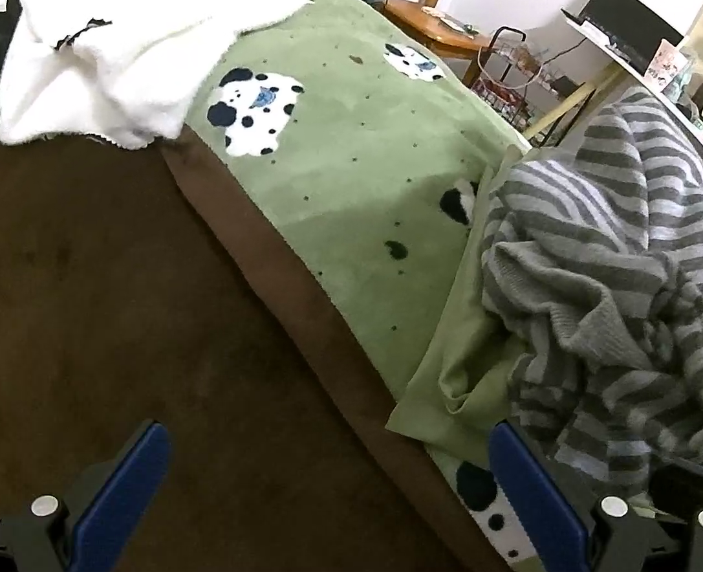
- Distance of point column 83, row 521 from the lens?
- Around 5.5 cm.
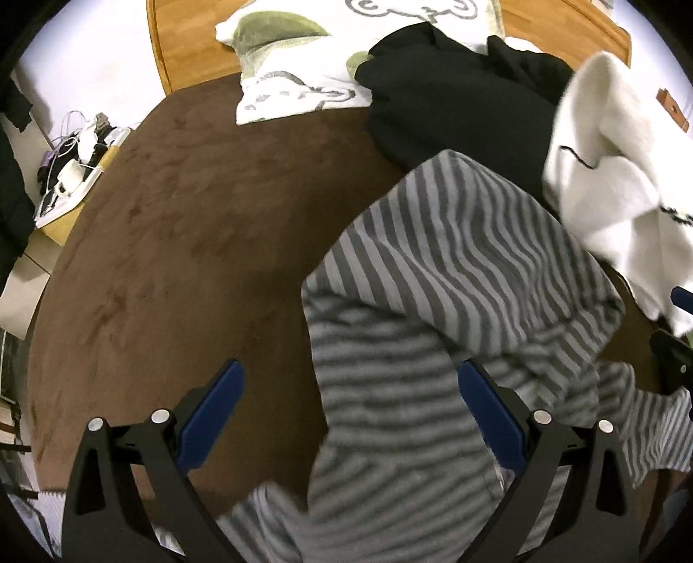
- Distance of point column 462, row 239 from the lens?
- Around 21.3 cm.
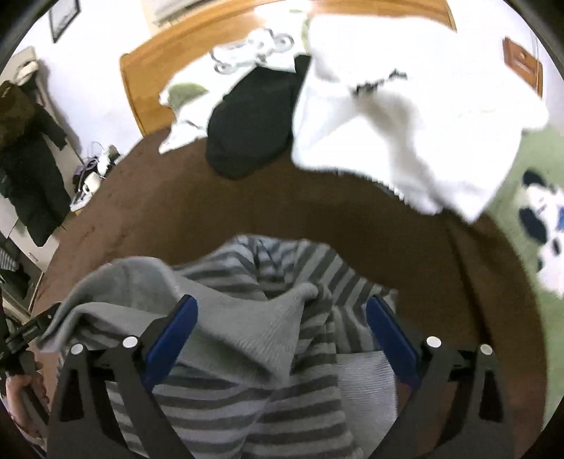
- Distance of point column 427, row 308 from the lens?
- Around 16.8 cm.
